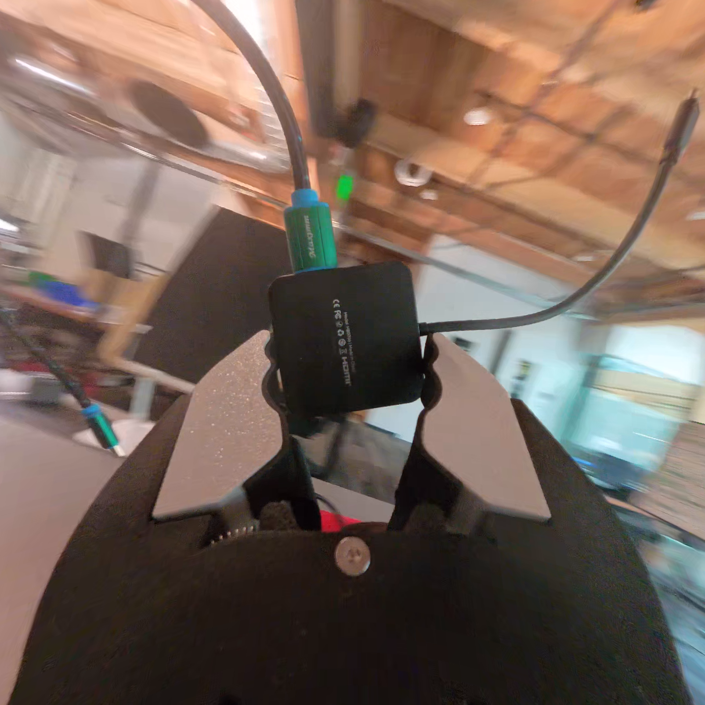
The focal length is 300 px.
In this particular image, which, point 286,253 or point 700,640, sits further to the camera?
point 700,640

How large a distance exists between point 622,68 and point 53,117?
6469 mm

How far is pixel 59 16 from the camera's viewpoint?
283.9 cm

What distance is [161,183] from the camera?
4.700 m

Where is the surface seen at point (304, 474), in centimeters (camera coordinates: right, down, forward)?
(-2.2, 5.6, 13.5)

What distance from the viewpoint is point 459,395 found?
0.091 metres

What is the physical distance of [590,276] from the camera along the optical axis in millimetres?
4452

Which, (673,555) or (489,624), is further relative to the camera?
(673,555)

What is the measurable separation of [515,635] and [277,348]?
0.353ft

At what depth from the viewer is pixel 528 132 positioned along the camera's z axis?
265.8cm

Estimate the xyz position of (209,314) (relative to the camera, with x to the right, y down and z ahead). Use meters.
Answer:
(-0.330, -0.088, 0.680)

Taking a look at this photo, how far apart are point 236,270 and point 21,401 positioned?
1.767 feet

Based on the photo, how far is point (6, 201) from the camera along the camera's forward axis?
429.9 cm

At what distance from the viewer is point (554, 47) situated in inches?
70.88

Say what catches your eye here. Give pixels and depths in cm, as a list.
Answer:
- grey bench [46,496]: 42.4 cm
- thin grey lead [595,282]: 16.1 cm

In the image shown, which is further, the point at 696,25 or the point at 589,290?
the point at 696,25

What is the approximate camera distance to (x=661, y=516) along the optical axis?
35.96 inches

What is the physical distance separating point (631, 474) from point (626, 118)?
331.2 cm
